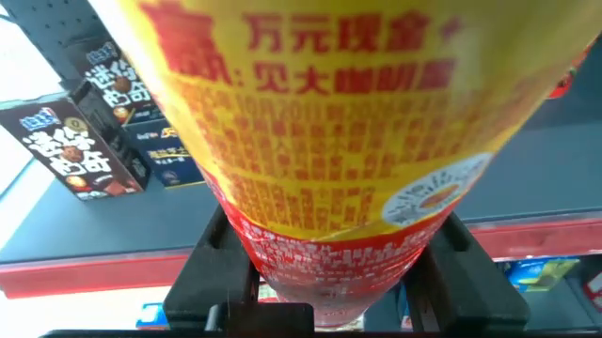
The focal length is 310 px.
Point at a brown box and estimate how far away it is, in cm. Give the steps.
Location: (63, 125)
Endpoints: (38, 98), (138, 191)
Size in pixels = sqrt((138 - 38)^2 + (191 - 98)^2) = 137 px
Physical size ≈ 14.8 cm
Distance = focal length * physical size / size in pixels = 310 * 14.8 / 137 = 33.5 cm
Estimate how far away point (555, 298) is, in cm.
61.2
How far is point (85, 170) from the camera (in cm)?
36.9
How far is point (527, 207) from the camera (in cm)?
31.8
